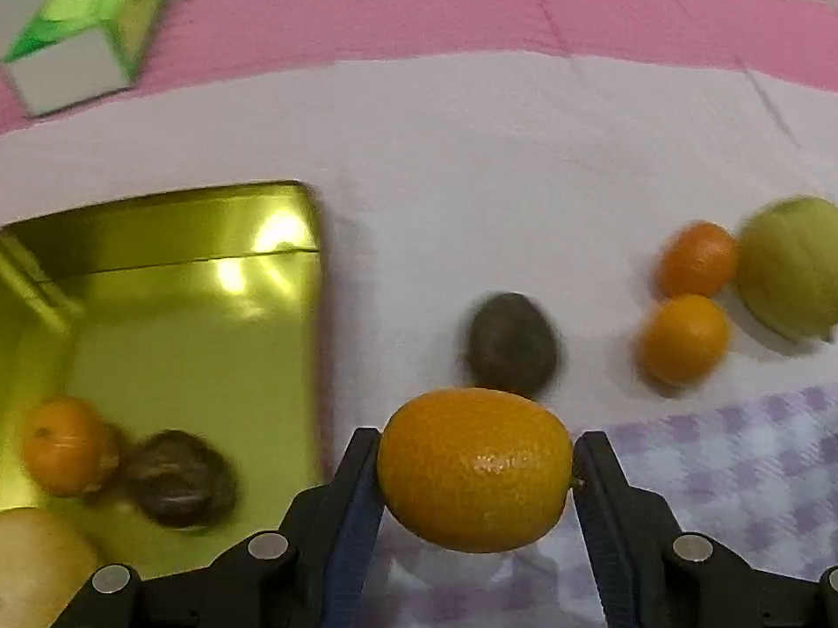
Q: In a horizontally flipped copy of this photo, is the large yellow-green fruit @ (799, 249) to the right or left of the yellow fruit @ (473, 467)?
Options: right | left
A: left
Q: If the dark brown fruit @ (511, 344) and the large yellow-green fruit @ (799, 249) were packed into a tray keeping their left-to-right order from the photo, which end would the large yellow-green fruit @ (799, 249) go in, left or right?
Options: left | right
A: right
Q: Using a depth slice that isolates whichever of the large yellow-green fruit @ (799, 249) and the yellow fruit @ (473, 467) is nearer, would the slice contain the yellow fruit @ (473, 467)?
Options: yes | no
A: yes
